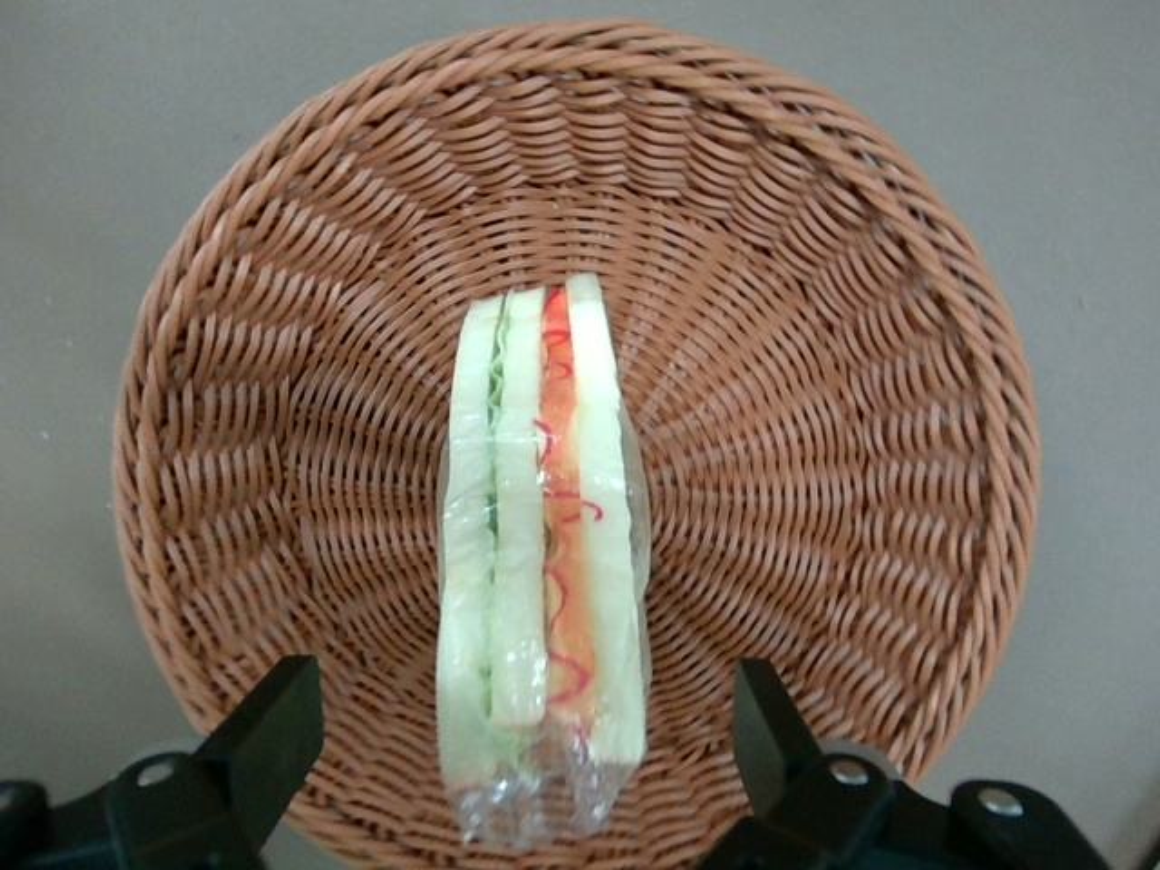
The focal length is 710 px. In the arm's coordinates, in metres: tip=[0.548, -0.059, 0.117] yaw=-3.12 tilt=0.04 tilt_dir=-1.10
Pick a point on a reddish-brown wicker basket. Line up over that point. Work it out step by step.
Reddish-brown wicker basket: at (823, 372)
Going straight down, the gripper lands at: (532, 669)
Error right in the picture ≈ 0.098 m
Error up in the picture ≈ 0.065 m
Picture right, in the arm's axes = (cos(yaw), sin(yaw)) = (cos(-3.12), sin(-3.12)) = (-1.000, -0.022)
Picture up, in the arm's axes = (-sin(yaw), cos(yaw)) = (0.022, -1.000)
Move = error right × picture right + error up × picture up = 0.098 × (-1.000, -0.022) + 0.065 × (0.022, -1.000) = (-0.097, -0.067) m
Goal = tip + move = (0.548, -0.059) + (-0.097, -0.067) = (0.451, -0.126) m
Length of the move = √((-0.097)² + (-0.067)²) = 0.118 m
Lined up before the move (within 0.02 m)? 0.118 ≥ 0.02, so no
